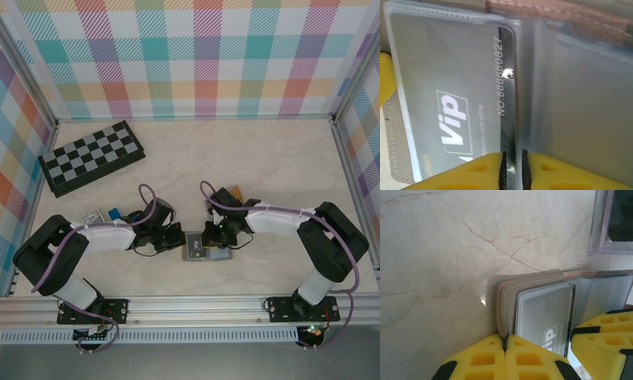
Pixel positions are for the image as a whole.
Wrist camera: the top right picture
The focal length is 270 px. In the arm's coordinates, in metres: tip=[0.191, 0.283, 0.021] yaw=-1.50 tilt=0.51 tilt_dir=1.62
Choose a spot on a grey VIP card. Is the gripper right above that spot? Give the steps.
Grey VIP card: pixel (455, 99)
Going straight down, the gripper lands at: (520, 157)
Offset right in the picture ~ -0.028 m
Offset up in the picture ~ 0.016 m
Picture right, in the arm's axes = (cos(yaw), sin(yaw)) = (cos(-1.50), sin(-1.50)) = (0.071, -0.997)
Picture up, in the arm's axes = (-sin(yaw), cos(yaw)) = (0.997, 0.071)
Move = offset right * picture right + offset up * picture up = -0.028 * (0.071, -0.997) + 0.016 * (0.997, 0.071) = (0.014, 0.029) m
Target = tip + move = (0.191, 0.283) + (0.014, 0.029) = (0.205, 0.312) m
Distance to move = sqrt(0.014**2 + 0.029**2) = 0.032 m
Lined up (within 0.02 m)? 0.032 >= 0.02, so no
